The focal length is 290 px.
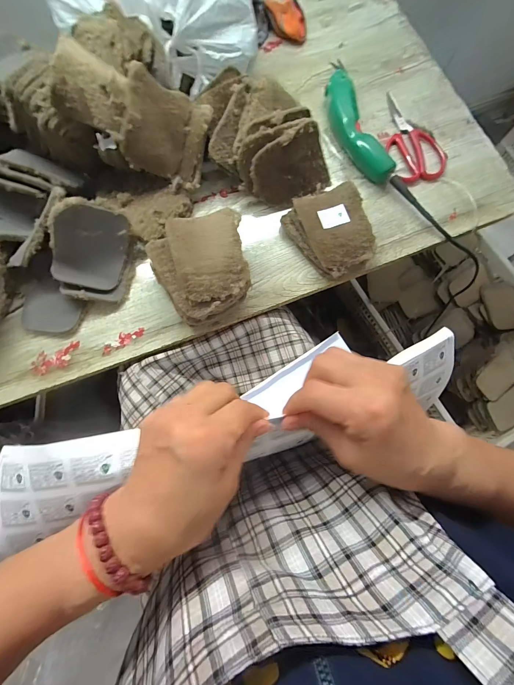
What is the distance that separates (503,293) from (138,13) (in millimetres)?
995

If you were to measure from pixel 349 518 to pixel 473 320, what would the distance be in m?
0.88

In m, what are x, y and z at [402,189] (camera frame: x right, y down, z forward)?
(0.236, -0.248, 0.476)

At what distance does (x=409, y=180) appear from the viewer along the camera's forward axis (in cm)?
49.6

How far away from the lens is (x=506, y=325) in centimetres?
81.2

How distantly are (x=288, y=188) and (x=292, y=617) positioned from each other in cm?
50.6

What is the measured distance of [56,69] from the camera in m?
0.36

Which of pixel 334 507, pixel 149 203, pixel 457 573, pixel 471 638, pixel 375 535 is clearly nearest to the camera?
pixel 471 638

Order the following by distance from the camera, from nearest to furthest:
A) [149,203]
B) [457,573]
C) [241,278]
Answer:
[457,573]
[241,278]
[149,203]

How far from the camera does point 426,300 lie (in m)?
0.90

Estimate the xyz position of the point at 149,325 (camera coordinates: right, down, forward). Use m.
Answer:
(-0.165, -0.027, 0.450)

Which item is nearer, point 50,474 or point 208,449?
point 208,449

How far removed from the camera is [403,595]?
161 millimetres

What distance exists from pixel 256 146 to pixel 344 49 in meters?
0.36

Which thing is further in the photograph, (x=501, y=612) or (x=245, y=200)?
(x=245, y=200)

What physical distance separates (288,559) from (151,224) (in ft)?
1.49

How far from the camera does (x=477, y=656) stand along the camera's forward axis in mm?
134

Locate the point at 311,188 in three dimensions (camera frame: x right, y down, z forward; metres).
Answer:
(0.089, -0.254, 0.483)

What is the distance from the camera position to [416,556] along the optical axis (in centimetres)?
17.7

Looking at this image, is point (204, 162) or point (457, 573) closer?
point (457, 573)

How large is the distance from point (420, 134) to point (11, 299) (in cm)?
72.9

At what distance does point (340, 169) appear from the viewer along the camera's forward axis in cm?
51.5

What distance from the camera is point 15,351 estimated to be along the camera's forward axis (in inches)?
17.59
